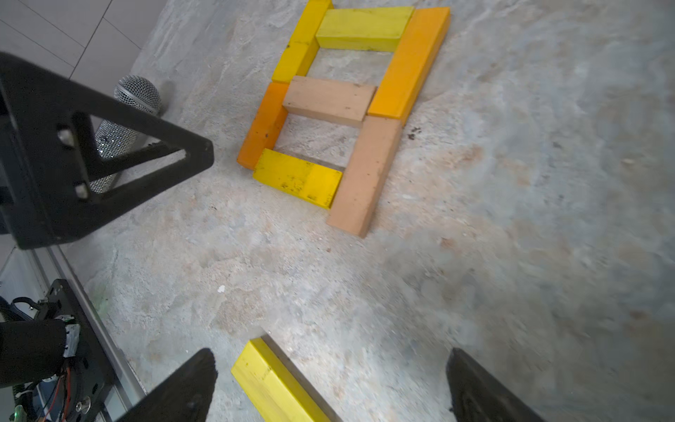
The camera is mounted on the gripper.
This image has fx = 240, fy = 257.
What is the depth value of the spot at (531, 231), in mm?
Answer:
Depth: 149 millimetres.
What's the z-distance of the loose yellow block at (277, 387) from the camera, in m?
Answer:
0.175 metres from the camera.
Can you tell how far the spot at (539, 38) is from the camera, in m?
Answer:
The spot at (539, 38) sits about 0.173 metres away.
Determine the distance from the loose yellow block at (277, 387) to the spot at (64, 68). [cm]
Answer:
Just about 62.9 centimetres.
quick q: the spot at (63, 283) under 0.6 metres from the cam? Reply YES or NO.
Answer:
YES.
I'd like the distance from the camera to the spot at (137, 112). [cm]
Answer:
Maybe 12.1 centimetres.
